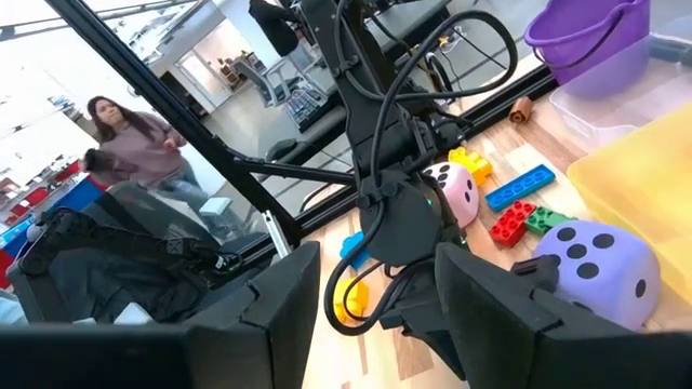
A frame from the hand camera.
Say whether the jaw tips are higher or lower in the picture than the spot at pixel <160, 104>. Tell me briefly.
In the picture, the jaw tips appear lower than the spot at pixel <160, 104>.
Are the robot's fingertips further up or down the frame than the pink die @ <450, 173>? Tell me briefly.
The robot's fingertips are further down in the frame.
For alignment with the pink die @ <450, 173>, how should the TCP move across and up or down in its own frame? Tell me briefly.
It's 143 millimetres to the right and 98 millimetres down.
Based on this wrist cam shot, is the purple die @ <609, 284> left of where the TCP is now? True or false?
false
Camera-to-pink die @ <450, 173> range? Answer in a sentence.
The image puts the pink die @ <450, 173> at a depth of 529 millimetres.
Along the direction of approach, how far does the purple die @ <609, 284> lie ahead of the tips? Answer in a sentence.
Counting only the direction the gripper points, the purple die @ <609, 284> is ahead of the jaw tips by 153 millimetres.
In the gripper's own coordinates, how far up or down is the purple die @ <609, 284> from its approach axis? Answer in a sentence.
In the gripper's frame, the purple die @ <609, 284> sits relative to its pointing line, up or down, at 117 millimetres down.
